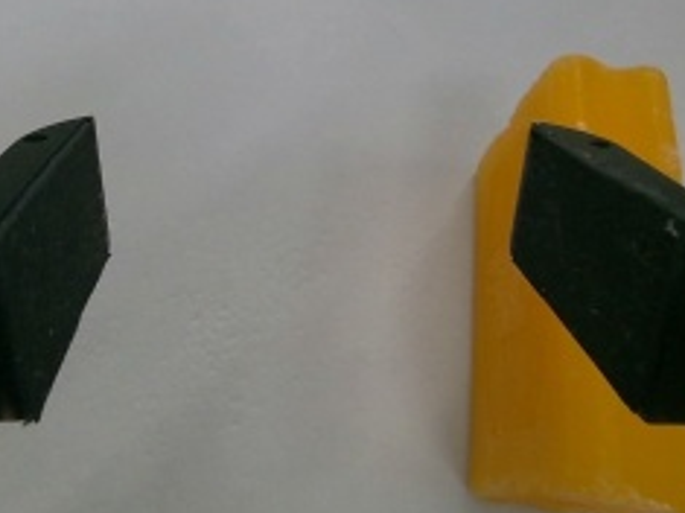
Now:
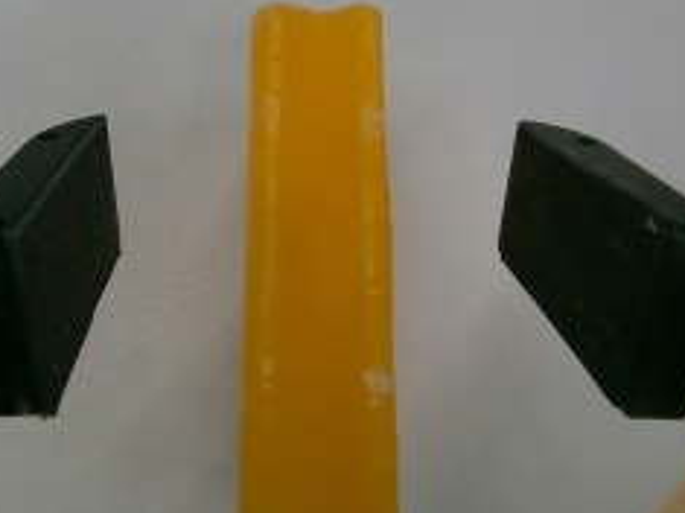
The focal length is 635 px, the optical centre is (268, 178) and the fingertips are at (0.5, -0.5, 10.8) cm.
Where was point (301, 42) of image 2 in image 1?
[598, 87]
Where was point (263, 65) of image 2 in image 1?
[569, 99]
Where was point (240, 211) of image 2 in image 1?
[461, 241]
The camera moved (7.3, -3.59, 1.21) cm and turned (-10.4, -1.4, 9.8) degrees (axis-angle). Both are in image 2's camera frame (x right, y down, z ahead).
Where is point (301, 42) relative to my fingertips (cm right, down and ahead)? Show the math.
Match in image 1: (598, 87)
Lens distortion: small
With the camera's turn undone = (598, 87) rotated by (10.4, 1.4, -9.8) degrees = (604, -98)
Shift in x = 604 - 301 = 303 px
Pixels from centre = 604 - 268 = 336 px
Depth = (focal length · move right - pixels from centre · move ahead) / shift = (635 · 7.3 - 336 · 1.21) / 303 = (4635.5 - 406.56) / 303 = 4228.94 / 303 = 14.0 cm
Right of the camera = (x - centre x) · depth / focal length = (301 - 268) · 14.0 / 635 = 0.7 cm
Down from the camera = (y - centre y) · depth / focal length = (42 - 178) · 14.0 / 635 = -3.0 cm
Offset = (right, down, depth) - fingertips = (0.7, -3.0, 14.0) - (0.5, -0.5, 10.8) = (0.2, -2.5, 3.2) cm
Would the fingertips close on that exact spot? no
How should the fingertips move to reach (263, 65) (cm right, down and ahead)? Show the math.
Match in image 1: (569, 99)
Lens distortion: small
With the camera's turn undone = (569, 99) rotated by (10.4, 1.4, -9.8) degrees = (574, -79)
Shift in x = 574 - 263 = 311 px
Pixels from centre = 574 - 268 = 306 px
Depth = (focal length · move right - pixels from centre · move ahead) / shift = (635 · 7.3 - 306 · 1.21) / 311 = (4635.5 - 370.26) / 311 = 4265.24 / 311 = 13.7 cm
Right of the camera = (x - centre x) · depth / focal length = (263 - 268) · 13.7 / 635 = -0.1 cm
Down from the camera = (y - centre y) · depth / focal length = (65 - 178) · 13.7 / 635 = -2.4 cm
Offset = (right, down, depth) - fingertips = (-0.1, -2.4, 13.7) - (0.5, -0.5, 10.8) = (-0.6, -1.9, 2.9) cm
Would the fingertips close on that exact spot? no
